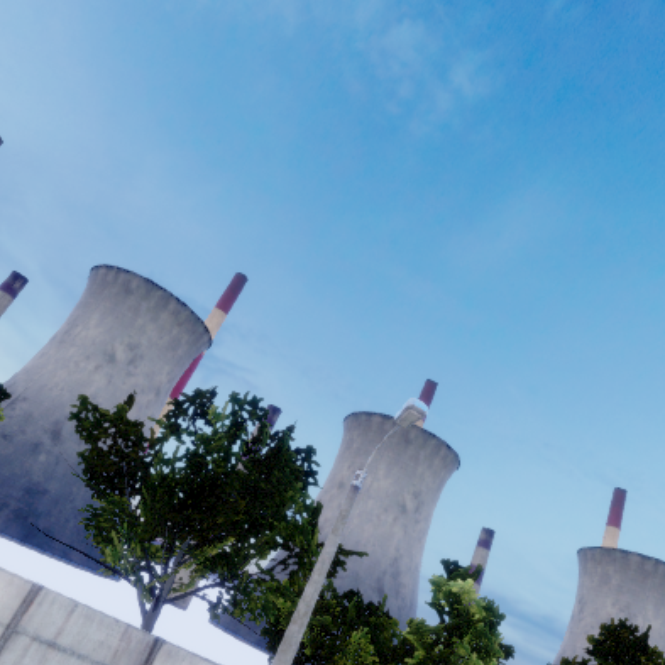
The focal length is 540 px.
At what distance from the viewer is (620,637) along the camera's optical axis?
19879 mm

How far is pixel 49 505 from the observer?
7343 centimetres

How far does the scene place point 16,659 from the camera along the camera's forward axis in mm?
10801

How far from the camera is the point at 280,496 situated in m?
16.0

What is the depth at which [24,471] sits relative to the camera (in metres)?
74.0

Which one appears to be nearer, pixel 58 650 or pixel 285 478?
pixel 58 650

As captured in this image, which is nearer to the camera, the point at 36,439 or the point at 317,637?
the point at 317,637

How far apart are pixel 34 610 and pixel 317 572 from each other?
6091 millimetres

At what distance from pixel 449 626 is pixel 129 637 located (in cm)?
905

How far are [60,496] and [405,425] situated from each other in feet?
254

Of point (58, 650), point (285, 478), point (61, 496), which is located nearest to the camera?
point (58, 650)

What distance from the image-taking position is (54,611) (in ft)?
37.1

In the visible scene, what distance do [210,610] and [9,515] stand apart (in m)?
68.6

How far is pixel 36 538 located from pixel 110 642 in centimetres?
7111

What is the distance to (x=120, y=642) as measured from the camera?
37.5 ft

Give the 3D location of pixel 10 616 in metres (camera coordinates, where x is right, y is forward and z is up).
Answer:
(-6.78, 11.07, -6.09)

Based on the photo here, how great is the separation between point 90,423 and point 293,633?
9951 mm

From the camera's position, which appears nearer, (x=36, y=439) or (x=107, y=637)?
(x=107, y=637)

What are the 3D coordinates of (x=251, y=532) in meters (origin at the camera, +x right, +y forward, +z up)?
(-2.69, 17.61, -6.82)

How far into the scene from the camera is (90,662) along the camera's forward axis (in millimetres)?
11115

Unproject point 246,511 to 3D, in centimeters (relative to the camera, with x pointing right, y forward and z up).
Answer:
(-282, 1741, -605)

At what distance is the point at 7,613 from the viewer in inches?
436

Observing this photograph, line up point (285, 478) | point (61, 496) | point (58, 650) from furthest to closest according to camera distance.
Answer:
point (61, 496)
point (285, 478)
point (58, 650)
